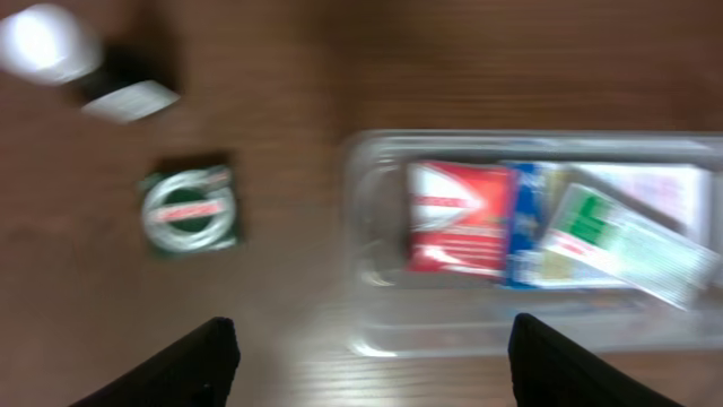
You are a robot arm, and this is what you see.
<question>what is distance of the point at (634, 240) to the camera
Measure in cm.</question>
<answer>About 26.8 cm</answer>
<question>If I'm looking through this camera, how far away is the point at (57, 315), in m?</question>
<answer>About 0.290 m</answer>
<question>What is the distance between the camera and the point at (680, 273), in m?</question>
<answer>About 0.274 m</answer>
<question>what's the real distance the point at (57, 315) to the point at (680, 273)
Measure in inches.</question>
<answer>About 19.1 in</answer>
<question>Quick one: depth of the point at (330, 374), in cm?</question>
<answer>About 31.2 cm</answer>
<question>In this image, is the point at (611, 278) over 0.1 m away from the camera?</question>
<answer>Yes</answer>
